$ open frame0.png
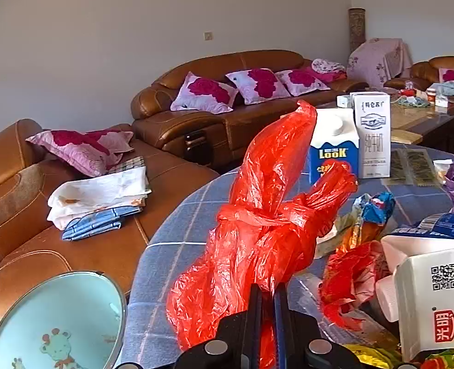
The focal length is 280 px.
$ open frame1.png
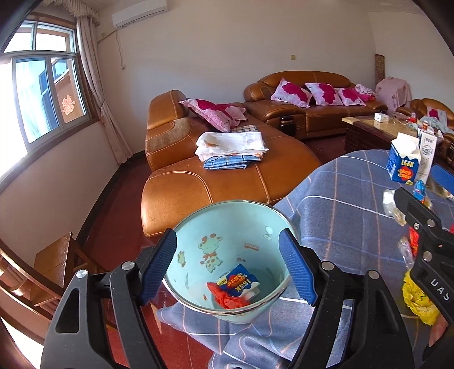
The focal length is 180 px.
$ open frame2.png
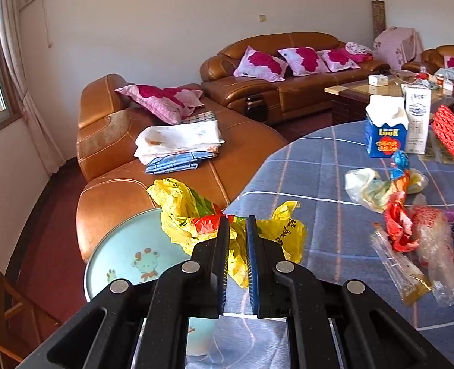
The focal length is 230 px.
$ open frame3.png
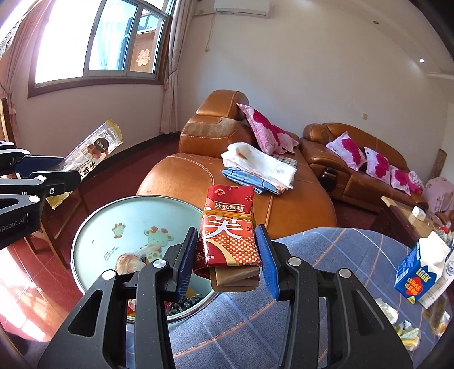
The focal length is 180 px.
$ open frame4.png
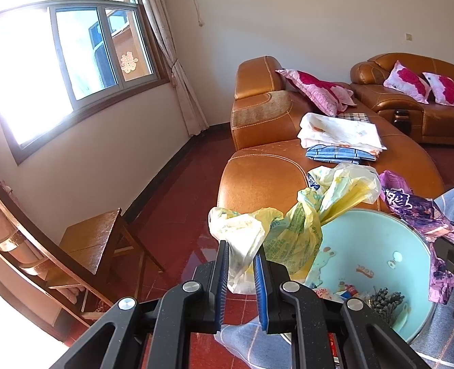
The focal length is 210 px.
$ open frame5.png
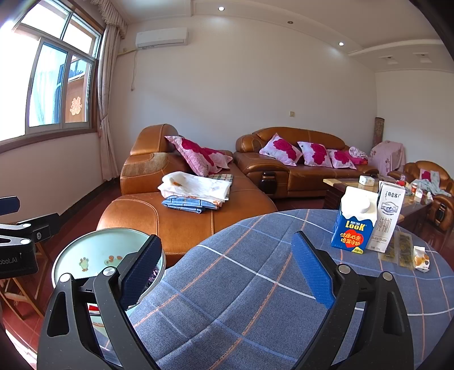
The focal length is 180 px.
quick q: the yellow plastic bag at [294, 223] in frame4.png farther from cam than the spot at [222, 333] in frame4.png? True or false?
false
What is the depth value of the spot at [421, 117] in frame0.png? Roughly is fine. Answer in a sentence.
Relative to the camera, the spot at [421, 117] in frame0.png sits at a depth of 126 cm.
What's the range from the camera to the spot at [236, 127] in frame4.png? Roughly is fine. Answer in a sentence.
The image puts the spot at [236, 127] in frame4.png at a depth of 106 cm.
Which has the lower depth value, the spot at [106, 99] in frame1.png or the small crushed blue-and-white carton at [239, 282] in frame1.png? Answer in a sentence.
Of the spot at [106, 99] in frame1.png and the small crushed blue-and-white carton at [239, 282] in frame1.png, the lower depth value goes to the small crushed blue-and-white carton at [239, 282] in frame1.png.
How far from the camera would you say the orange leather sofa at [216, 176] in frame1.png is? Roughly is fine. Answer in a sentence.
The image puts the orange leather sofa at [216, 176] in frame1.png at a depth of 85 cm.
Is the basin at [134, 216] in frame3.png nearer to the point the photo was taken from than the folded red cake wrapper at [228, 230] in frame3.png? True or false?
false
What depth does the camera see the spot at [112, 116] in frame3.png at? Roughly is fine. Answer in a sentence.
The distance from the camera to the spot at [112, 116] in frame3.png is 138 cm.
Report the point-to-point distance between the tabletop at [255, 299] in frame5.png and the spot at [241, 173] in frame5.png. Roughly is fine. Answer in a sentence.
Measured in 3D, the distance from the tabletop at [255, 299] in frame5.png to the spot at [241, 173] in frame5.png is 150 cm.
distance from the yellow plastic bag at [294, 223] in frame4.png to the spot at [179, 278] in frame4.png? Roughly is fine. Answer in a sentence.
The real-world distance between the yellow plastic bag at [294, 223] in frame4.png and the spot at [179, 278] in frame4.png is approximately 100 cm.
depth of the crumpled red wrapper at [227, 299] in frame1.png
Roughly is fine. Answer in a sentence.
The depth at the crumpled red wrapper at [227, 299] in frame1.png is 30 cm.
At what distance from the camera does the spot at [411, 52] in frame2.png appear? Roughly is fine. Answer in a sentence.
The distance between the lens and the spot at [411, 52] in frame2.png is 225 cm.
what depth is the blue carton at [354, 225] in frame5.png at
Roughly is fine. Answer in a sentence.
Seen from the camera, the blue carton at [354, 225] in frame5.png lies at a depth of 23 cm.
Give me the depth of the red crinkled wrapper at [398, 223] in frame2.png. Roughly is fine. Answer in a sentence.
Seen from the camera, the red crinkled wrapper at [398, 223] in frame2.png lies at a depth of 19 cm.
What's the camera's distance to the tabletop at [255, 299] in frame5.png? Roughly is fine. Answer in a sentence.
The image puts the tabletop at [255, 299] in frame5.png at a depth of 18 cm.
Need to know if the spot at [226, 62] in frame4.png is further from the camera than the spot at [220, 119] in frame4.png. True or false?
false
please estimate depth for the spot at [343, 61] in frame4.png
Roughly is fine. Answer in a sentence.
The depth at the spot at [343, 61] in frame4.png is 181 cm.
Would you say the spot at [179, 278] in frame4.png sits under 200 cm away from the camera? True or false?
true
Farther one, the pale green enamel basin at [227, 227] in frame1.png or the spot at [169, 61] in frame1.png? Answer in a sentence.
Given the pale green enamel basin at [227, 227] in frame1.png and the spot at [169, 61] in frame1.png, the farther one from the lens is the spot at [169, 61] in frame1.png.
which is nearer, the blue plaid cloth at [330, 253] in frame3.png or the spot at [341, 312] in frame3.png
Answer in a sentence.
In the depth comparison of the blue plaid cloth at [330, 253] in frame3.png and the spot at [341, 312] in frame3.png, the closer one is the spot at [341, 312] in frame3.png.
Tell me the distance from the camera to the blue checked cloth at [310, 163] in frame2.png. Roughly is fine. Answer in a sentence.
Along the camera's viewing axis, the blue checked cloth at [310, 163] in frame2.png is 37 cm out.
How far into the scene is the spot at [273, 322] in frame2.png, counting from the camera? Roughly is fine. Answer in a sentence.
The camera sees the spot at [273, 322] in frame2.png at a depth of 17 cm.
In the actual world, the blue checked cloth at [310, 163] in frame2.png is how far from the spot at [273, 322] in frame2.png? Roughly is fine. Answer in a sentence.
The blue checked cloth at [310, 163] in frame2.png and the spot at [273, 322] in frame2.png sit about 27 cm from each other.
